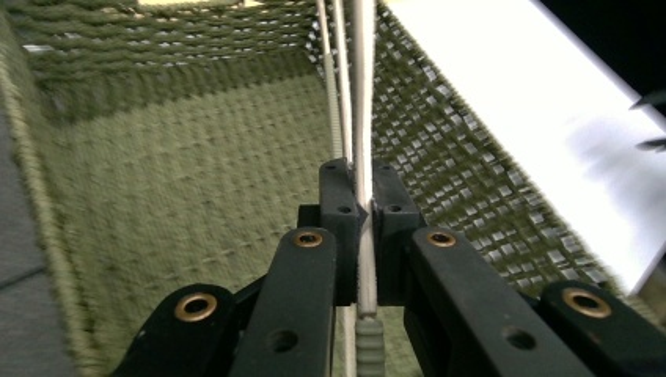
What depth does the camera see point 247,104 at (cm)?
32.6 cm

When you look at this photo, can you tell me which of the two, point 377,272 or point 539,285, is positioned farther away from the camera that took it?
Point 539,285

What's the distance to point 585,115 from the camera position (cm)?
55.4 cm

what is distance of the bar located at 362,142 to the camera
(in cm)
9.0 cm

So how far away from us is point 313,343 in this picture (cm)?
5.0 cm

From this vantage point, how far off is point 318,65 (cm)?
38.0 cm

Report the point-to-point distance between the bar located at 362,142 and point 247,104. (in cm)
26.2 cm

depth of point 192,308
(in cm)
6.2 cm

